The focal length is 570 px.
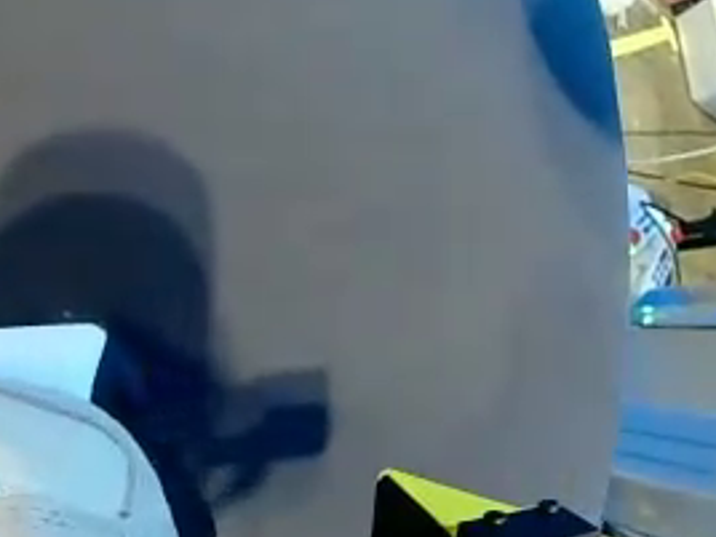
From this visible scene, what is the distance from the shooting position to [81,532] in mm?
58

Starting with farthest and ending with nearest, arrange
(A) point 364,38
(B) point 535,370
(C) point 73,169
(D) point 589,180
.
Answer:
(D) point 589,180 → (B) point 535,370 → (A) point 364,38 → (C) point 73,169

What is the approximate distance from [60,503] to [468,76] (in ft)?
0.713

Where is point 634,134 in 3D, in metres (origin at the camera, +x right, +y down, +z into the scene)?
(0.879, -0.386, 1.560)

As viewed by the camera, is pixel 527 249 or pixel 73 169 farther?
pixel 527 249

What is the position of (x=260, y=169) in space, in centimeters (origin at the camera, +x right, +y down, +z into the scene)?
(-3.1, -3.2, 18.1)

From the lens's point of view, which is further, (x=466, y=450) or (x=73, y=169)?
(x=466, y=450)

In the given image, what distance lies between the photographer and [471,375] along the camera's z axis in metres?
0.216

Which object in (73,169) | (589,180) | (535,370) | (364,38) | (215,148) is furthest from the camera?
(589,180)

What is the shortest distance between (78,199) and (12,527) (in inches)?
4.87

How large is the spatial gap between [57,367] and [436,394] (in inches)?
5.30

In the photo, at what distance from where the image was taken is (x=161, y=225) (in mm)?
165

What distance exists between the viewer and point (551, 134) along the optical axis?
24.7cm

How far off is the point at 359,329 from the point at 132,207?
0.086 m

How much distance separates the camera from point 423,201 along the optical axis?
0.688 ft

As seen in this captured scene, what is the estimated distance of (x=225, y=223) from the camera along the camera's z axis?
6.87 inches

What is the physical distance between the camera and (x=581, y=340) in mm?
248

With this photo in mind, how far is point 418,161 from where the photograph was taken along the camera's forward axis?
210 millimetres

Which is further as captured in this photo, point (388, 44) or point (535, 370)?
point (535, 370)

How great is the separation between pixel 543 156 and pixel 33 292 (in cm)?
21.2

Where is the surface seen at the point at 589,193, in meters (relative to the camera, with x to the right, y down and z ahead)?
(0.114, -0.034, 0.256)

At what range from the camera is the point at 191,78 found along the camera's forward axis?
172 millimetres

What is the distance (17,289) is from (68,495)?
0.107 metres
